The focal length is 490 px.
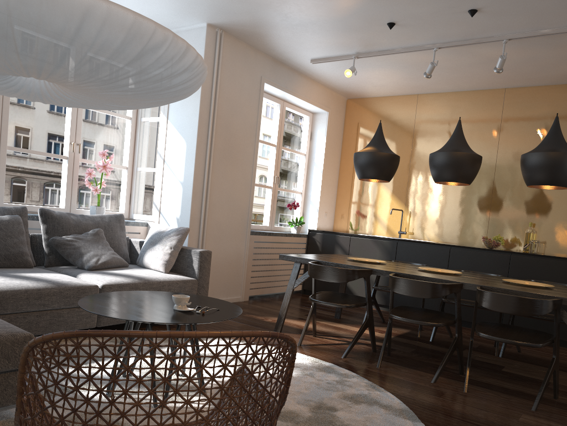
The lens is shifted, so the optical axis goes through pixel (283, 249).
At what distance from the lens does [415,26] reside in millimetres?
4320

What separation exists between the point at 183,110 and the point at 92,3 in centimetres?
342

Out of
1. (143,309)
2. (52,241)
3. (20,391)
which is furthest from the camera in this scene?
(52,241)

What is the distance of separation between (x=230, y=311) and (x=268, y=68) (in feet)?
12.4

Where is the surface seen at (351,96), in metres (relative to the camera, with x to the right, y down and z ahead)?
(0.96, -2.15, 6.89)

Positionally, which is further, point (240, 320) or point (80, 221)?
point (240, 320)

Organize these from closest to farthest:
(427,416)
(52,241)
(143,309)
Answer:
(143,309), (427,416), (52,241)

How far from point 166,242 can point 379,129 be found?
6.99 feet

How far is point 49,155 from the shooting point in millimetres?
4601

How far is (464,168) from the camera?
12.5 ft

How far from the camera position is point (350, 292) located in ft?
20.3

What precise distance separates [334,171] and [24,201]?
4845cm

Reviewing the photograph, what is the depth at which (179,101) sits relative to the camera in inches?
195

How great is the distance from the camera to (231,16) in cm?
450

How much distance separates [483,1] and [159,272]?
3355 mm

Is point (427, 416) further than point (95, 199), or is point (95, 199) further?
point (95, 199)

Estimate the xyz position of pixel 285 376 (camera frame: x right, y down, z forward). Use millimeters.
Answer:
(7, 342, 1327)

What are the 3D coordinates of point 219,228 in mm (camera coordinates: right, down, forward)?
(-680, -224, 5205)

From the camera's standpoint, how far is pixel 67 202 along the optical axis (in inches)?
189

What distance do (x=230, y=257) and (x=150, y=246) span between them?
1228 millimetres

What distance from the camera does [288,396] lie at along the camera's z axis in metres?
2.73

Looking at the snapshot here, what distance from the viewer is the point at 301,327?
15.0 ft
